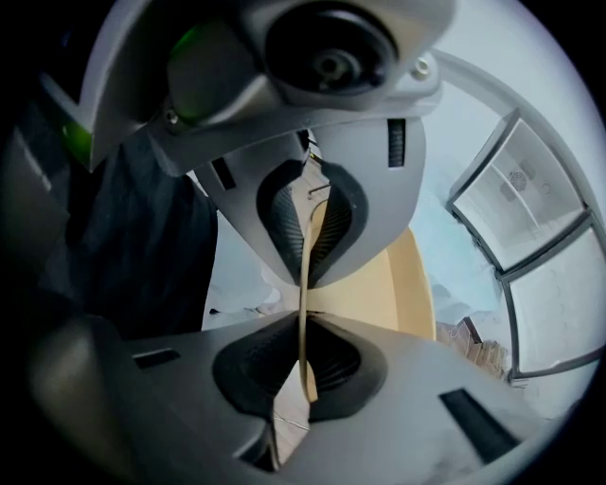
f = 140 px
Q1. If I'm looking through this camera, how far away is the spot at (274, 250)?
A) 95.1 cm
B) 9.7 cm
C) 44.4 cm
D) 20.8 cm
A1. B

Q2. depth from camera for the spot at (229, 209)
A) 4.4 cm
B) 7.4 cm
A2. B

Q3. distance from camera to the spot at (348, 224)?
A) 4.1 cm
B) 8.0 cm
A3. B

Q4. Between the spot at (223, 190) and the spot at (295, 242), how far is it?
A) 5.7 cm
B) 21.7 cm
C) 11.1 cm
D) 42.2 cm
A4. A

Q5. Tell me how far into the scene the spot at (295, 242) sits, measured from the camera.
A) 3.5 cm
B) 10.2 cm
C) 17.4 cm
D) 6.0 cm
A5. B

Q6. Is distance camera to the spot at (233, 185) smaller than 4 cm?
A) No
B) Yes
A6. A

